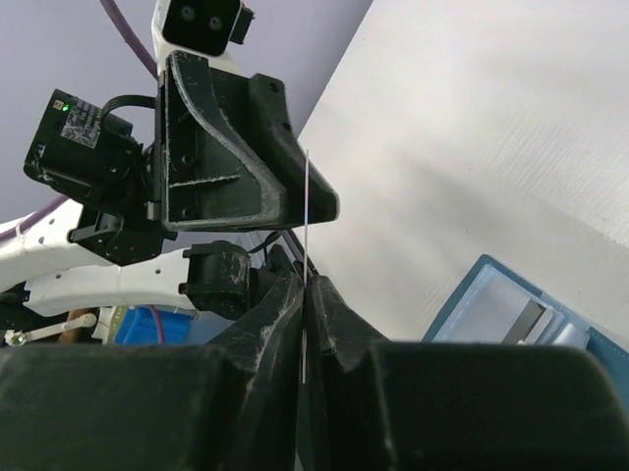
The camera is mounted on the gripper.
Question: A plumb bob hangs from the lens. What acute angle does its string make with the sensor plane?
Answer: Around 34 degrees

